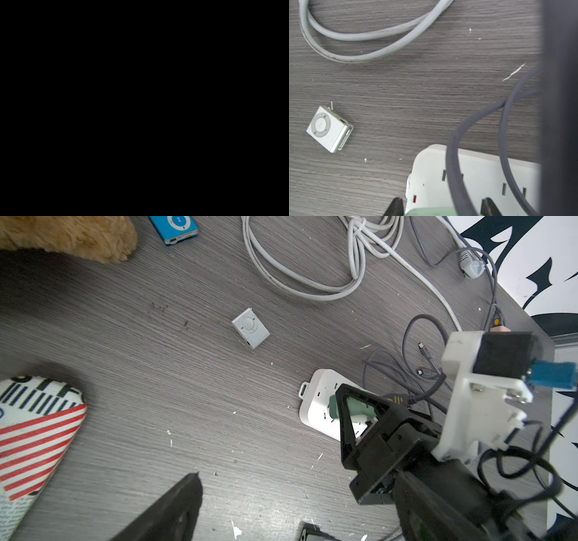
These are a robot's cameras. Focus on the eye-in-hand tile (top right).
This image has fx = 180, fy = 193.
narrower than 50 millimeters, the silver player at [328, 128]? Write 1 for yes and 0 for no.
1
How far off is the silver player at [328, 128] from whoever took this picture?
roughly 168 millimeters
